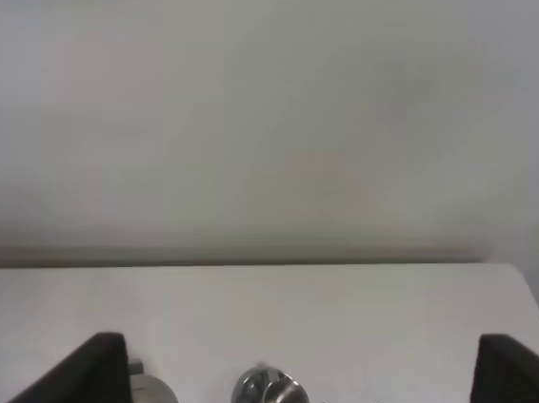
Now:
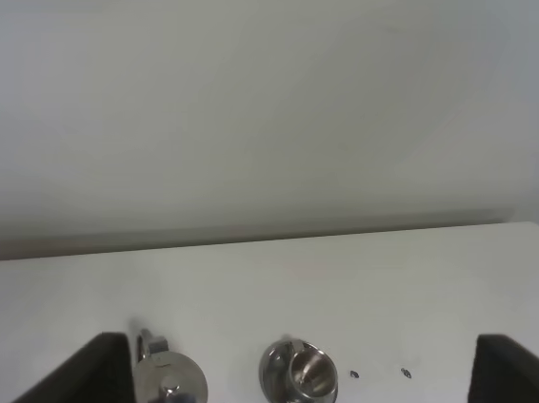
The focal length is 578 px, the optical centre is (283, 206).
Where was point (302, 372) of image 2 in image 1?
[275, 401]
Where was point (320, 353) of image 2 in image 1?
[294, 383]
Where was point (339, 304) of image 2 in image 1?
[316, 335]
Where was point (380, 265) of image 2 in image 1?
[359, 298]
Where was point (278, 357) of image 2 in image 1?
[252, 385]
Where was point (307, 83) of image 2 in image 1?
[301, 116]
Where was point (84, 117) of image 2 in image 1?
[77, 133]
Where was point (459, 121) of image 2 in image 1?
[445, 162]
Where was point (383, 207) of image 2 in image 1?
[365, 240]
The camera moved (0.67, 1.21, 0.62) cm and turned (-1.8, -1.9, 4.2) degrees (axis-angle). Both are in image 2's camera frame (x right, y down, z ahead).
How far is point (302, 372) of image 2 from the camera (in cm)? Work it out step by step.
In image 1: (275, 401)
Lens distortion: small
Corrected for the turn = (275, 401) rotated by (1.8, 1.9, -4.2) degrees = (308, 380)
Disparity in y = 380 - 372 = 8 px, too small to triangulate
Depth by eye: about 65.3 cm
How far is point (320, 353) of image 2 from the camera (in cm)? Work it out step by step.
In image 1: (294, 383)
Lens distortion: small
Corrected for the turn = (294, 383) rotated by (1.8, 1.9, -4.2) degrees = (325, 362)
Disparity in y = 362 - 353 = 9 px, too small to triangulate
Depth by eye: about 66.7 cm
